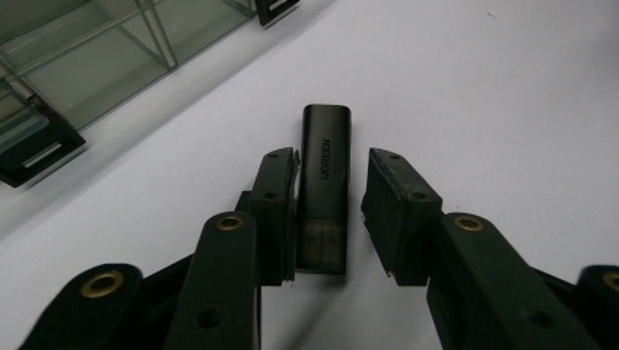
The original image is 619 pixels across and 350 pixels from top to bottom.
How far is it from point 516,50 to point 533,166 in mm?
65

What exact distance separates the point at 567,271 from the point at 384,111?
3.32 inches

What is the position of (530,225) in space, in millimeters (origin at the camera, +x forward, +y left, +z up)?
(110, -78, -18)

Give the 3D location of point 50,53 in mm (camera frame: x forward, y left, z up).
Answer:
(98, 80, 38)

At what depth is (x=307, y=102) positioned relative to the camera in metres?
0.134

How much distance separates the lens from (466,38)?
0.504 ft

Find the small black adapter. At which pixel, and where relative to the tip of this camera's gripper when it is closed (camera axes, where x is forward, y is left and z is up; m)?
[326, 181], offset (-0.014, 0.004, 0.005)

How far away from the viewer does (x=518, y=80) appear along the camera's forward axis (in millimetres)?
141

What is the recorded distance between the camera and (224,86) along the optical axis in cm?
13.7

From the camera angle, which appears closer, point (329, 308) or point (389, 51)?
point (329, 308)

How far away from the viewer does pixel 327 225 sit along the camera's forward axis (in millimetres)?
94

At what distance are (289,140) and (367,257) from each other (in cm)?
5.3

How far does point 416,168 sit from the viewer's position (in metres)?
0.120

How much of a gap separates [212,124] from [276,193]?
0.221 ft

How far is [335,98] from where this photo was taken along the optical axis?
13.5 centimetres

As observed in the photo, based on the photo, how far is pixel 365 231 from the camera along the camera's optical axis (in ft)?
0.355

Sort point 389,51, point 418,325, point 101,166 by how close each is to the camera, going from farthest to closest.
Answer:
point 389,51, point 101,166, point 418,325

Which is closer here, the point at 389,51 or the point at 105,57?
the point at 105,57
